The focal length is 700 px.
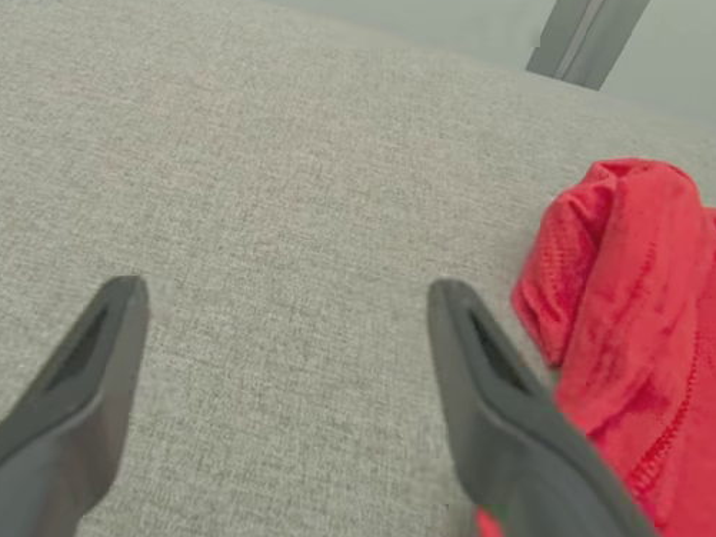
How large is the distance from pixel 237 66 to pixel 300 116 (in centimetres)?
4.9

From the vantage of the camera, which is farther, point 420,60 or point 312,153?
point 420,60

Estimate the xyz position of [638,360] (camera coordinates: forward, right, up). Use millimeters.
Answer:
(196, 74, -24)

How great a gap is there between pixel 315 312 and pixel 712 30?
650 mm

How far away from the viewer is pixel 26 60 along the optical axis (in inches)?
11.20

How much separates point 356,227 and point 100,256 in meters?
0.091

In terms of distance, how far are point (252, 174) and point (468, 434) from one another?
7.52 inches

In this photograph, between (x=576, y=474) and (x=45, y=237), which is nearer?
(x=576, y=474)

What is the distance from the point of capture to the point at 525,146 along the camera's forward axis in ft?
1.091

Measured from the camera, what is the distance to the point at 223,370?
0.638 ft

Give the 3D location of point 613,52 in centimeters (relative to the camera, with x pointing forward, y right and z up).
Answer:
(73.1, 25.3, 21.7)

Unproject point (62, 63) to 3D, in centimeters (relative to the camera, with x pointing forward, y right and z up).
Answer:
(28.9, -12.8, 9.0)

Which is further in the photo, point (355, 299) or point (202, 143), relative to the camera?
point (202, 143)

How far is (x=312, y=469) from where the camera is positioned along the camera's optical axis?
0.181 meters

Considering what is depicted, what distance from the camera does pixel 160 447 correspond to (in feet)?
0.569

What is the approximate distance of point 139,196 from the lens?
0.778 feet

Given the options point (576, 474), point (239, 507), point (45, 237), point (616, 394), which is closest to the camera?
point (576, 474)

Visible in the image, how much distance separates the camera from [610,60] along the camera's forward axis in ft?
2.416

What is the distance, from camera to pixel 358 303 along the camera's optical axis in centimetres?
22.7

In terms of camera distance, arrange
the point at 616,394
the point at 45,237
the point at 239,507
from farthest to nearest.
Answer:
the point at 45,237, the point at 616,394, the point at 239,507

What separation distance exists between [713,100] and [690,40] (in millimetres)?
74

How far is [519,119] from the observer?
358 mm

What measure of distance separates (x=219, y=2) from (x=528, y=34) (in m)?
0.440
